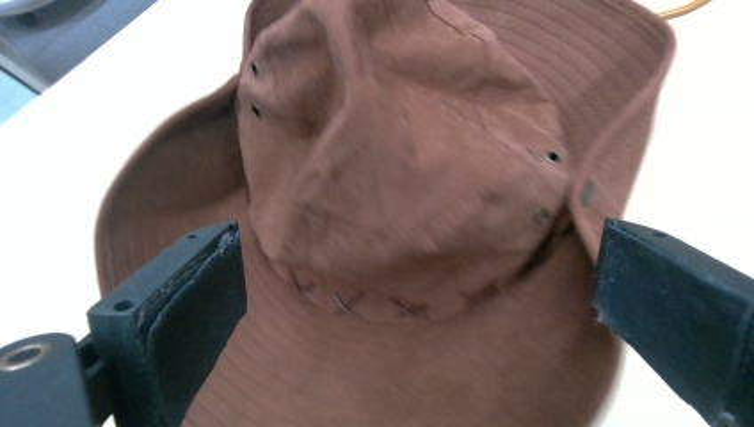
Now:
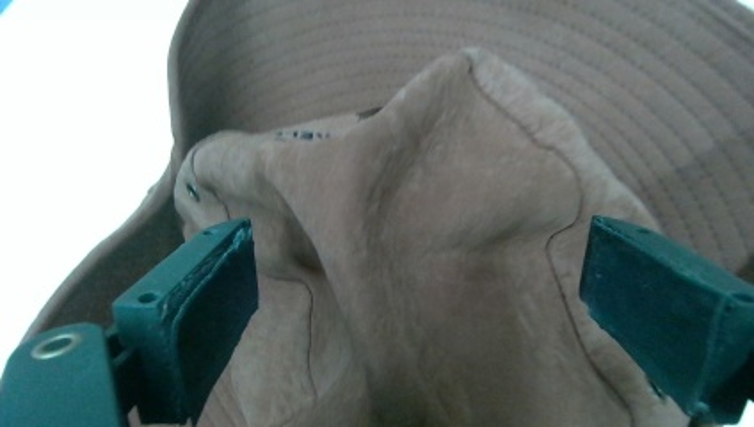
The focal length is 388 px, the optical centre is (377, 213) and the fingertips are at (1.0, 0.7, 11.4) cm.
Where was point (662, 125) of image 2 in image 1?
[569, 67]
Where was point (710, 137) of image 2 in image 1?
[599, 70]
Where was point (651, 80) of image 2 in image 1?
[561, 41]
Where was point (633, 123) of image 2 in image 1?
[552, 68]
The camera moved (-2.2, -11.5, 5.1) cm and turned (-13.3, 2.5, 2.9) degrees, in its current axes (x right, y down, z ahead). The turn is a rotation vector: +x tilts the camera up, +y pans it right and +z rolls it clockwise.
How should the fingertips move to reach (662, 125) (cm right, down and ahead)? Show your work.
Match in image 1: (569, 67)
Lens distortion: small
With the camera's turn undone = (569, 67) rotated by (13.3, -2.5, -2.9) degrees = (561, -54)
Disparity in y = -54 - 125 = -179 px
Pixels from centre = -54 - 213 = -267 px
Depth = (focal length * move down - pixels from centre * move ahead) / disparity = (388 * (-11.5) - (-267) * 5.1) / (-179) = (-4462 - (-1361.7)) / (-179) = -3100.3 / (-179) = 17.3 cm
Right of the camera: about 12.9 cm
Down from the camera: about -4.0 cm
From the fingertips = (right, down, depth) - fingertips = (12.9, -4.0, 17.3) - (1.0, 0.7, 11.4) = (11.9, -4.7, 5.9) cm
Between the fingers? no
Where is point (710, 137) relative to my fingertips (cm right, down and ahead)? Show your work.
Match in image 1: (599, 70)
Lens distortion: small
With the camera's turn undone = (599, 70) rotated by (13.3, -2.5, -2.9) degrees = (593, -51)
Disparity in y = -51 - 137 = -188 px
Pixels from centre = -51 - 213 = -264 px
Depth = (focal length * move down - pixels from centre * move ahead) / disparity = (388 * (-11.5) - (-264) * 5.1) / (-188) = (-4462 - (-1346.4)) / (-188) = -3115.6 / (-188) = 16.6 cm
Right of the camera: about 14.5 cm
Down from the camera: about -3.3 cm
From the fingertips = (right, down, depth) - fingertips = (14.5, -3.3, 16.6) - (1.0, 0.7, 11.4) = (13.5, -4.0, 5.2) cm
Between the fingers? no
